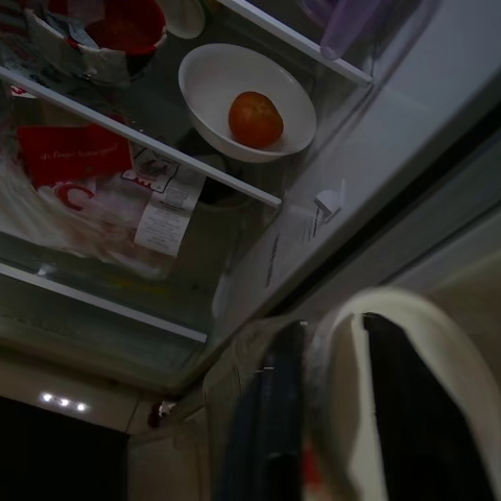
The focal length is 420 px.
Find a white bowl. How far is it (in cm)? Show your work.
Pixel: (210, 92)
Endpoints: (192, 51), (293, 152)
Size in the image = √((293 − 192)² + (152 − 51)²) = 143 px
Physical size ≈ 16.1 cm
Depth = focal length × physical size ÷ size in the image = 420 × 16.1 ÷ 143 = 47.3 cm
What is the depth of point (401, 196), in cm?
30.7
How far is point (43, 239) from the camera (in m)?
0.511
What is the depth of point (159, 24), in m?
0.457
